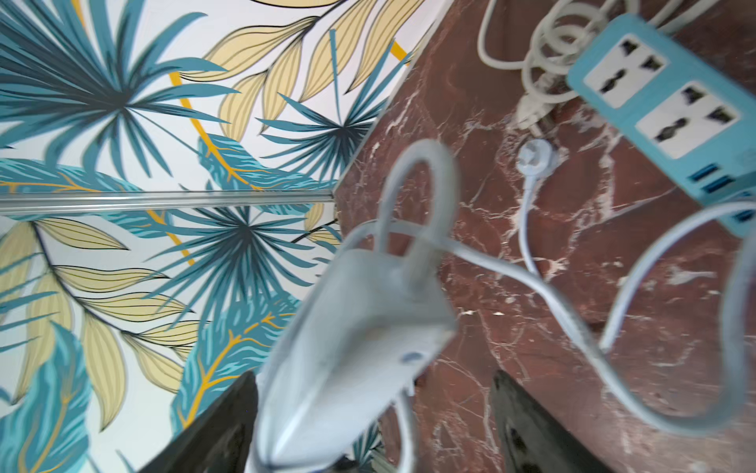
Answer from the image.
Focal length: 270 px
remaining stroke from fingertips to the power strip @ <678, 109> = 5.1 in.
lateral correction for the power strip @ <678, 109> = Right.
